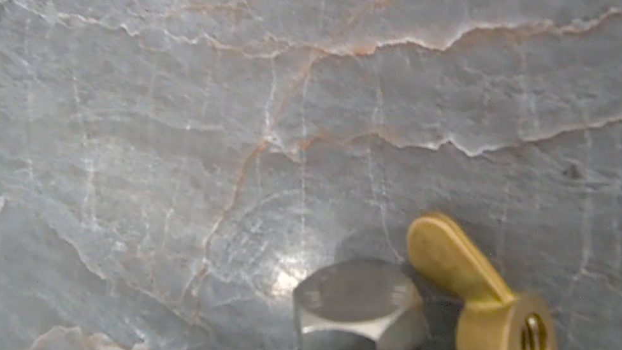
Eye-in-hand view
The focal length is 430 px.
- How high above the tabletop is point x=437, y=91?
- Roughly 0 mm
